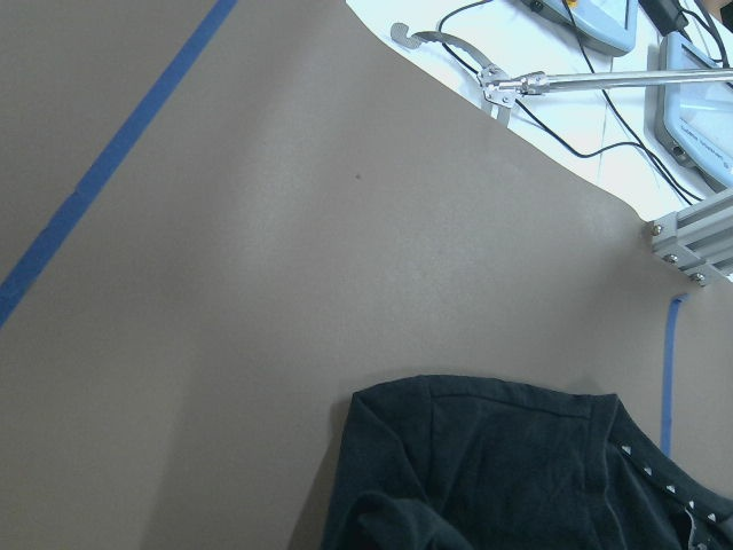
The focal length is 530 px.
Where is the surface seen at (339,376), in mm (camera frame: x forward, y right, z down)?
(283, -15, 52)

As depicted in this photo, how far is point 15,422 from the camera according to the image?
21.4cm

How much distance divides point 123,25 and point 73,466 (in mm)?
231

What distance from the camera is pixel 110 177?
264mm

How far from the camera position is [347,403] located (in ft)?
0.92

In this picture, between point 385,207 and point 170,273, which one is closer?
point 170,273

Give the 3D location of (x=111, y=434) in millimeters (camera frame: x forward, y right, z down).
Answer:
(227, -109, 67)

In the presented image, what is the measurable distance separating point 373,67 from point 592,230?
8.19 inches

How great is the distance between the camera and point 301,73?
0.34 metres

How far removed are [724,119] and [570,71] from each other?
273 millimetres

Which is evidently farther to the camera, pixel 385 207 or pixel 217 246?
pixel 385 207

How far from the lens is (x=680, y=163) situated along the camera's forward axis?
0.71 metres

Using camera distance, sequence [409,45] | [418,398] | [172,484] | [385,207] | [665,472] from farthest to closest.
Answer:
[409,45]
[665,472]
[385,207]
[418,398]
[172,484]

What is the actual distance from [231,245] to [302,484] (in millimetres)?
125

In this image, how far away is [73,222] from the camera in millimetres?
249

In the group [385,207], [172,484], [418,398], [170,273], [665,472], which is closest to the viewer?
[172,484]

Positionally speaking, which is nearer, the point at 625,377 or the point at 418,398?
the point at 418,398

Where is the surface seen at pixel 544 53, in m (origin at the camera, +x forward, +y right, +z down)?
(0.657, 0.219, -0.278)

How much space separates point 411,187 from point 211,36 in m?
0.15

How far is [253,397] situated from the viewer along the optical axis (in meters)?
0.26

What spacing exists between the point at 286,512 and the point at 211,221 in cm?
14.9

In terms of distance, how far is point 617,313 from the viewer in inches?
15.65

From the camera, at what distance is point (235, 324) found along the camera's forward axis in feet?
0.88
